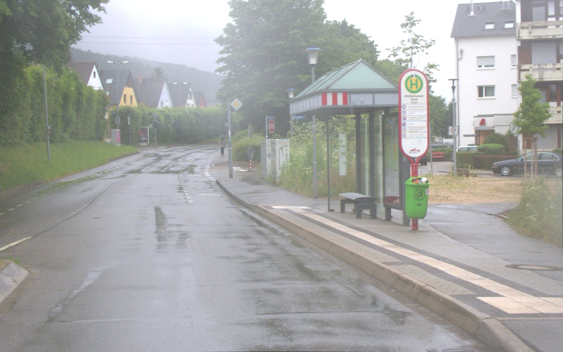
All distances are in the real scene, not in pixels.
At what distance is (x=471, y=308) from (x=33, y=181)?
34.2 m

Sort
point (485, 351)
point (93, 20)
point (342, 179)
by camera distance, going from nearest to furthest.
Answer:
point (485, 351) → point (342, 179) → point (93, 20)

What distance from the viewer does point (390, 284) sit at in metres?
11.7

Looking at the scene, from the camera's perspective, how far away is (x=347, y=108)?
739 inches

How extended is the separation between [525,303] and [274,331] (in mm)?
2345

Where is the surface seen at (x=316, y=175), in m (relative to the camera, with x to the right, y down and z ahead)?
(1.12, 0.11, 30.42)

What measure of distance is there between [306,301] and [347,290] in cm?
82

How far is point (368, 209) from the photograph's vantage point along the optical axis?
20837mm

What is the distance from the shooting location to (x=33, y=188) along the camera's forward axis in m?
40.4

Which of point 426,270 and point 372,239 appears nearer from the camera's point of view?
point 426,270

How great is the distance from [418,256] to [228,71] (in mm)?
57497

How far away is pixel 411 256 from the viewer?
44.1 ft

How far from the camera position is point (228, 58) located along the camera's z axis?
224 feet

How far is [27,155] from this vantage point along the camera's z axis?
5072 centimetres

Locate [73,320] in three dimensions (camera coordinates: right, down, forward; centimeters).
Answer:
(-191, 136, 931)

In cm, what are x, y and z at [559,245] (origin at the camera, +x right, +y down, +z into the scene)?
(448, 117, 1608)

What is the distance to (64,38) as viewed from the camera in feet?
116

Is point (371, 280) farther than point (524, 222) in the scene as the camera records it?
No

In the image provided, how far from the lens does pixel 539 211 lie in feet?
61.6

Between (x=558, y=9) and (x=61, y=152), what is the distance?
3271cm

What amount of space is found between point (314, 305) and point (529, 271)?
3282 mm

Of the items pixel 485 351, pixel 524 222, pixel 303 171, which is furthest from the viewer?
pixel 303 171

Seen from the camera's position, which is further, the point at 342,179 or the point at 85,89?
the point at 85,89
